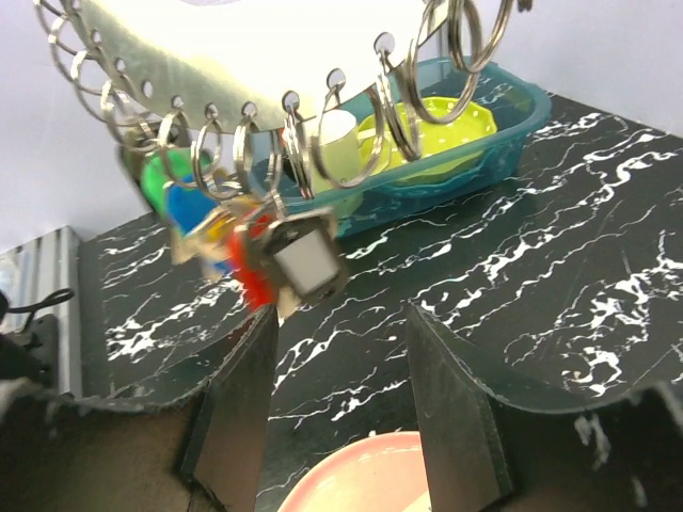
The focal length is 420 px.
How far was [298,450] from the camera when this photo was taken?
0.330 metres

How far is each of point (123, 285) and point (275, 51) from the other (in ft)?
1.684

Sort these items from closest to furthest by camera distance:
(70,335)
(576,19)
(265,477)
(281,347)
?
(265,477)
(281,347)
(70,335)
(576,19)

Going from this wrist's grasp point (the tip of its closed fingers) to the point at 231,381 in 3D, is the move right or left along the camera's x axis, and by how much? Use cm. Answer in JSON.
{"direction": "left", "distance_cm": 2.2}

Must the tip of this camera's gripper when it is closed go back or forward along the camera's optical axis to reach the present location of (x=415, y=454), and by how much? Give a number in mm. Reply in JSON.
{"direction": "forward", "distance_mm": 152}

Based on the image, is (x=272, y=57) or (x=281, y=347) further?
(x=281, y=347)

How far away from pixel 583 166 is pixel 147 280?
55.3cm

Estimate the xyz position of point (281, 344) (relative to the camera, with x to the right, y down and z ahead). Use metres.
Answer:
(-0.063, 0.081, 0.408)

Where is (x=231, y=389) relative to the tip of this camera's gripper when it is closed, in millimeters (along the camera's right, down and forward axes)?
(-22, 8, -63)

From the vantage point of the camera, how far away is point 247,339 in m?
0.108

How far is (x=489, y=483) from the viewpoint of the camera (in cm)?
6.4

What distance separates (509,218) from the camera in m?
0.467

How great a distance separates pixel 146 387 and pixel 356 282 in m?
0.369

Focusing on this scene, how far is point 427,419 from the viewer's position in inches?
4.28

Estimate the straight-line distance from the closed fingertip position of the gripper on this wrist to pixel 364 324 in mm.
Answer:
259

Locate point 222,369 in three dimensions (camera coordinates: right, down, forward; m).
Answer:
(-0.026, 0.023, 0.088)

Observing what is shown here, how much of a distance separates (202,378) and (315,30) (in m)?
0.073

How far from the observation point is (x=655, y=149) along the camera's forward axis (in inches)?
19.59

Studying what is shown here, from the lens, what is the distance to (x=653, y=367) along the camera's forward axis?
31.9 centimetres

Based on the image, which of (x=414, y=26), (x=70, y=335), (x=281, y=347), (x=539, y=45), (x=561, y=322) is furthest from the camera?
(x=539, y=45)

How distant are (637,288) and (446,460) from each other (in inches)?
14.61

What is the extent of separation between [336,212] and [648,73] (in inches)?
16.55

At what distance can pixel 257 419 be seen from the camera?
0.368 ft

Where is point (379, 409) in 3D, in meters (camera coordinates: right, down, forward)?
(0.027, 0.121, 0.341)

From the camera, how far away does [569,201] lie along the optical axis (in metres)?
0.467

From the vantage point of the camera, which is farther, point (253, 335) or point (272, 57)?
point (253, 335)

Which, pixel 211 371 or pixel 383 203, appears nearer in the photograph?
pixel 211 371
